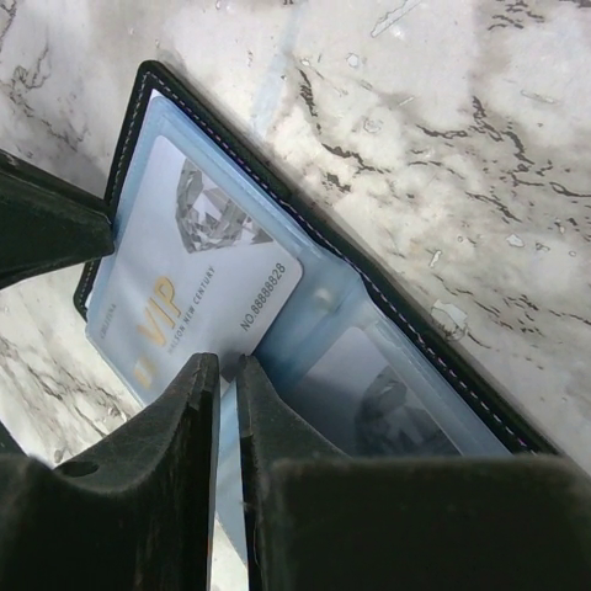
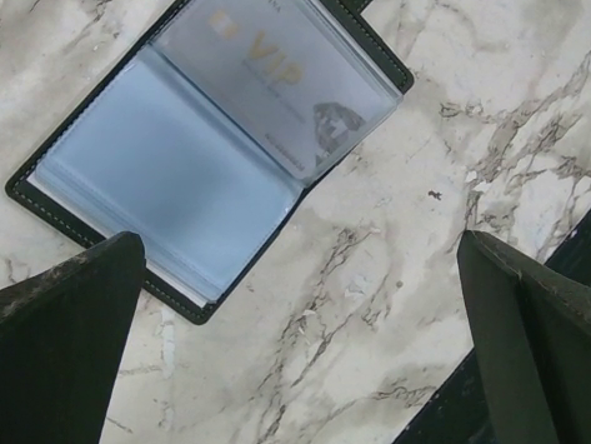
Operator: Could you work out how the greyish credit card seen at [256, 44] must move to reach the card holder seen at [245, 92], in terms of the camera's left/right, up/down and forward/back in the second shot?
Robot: Left: 0.6 cm; down: 2.0 cm; forward: 0.7 cm
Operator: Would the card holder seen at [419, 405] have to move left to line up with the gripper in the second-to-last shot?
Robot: Yes
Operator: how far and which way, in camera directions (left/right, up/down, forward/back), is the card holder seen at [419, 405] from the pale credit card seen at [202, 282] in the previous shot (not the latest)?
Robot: Right: 5.0 cm; down: 2.8 cm; back: 3.3 cm
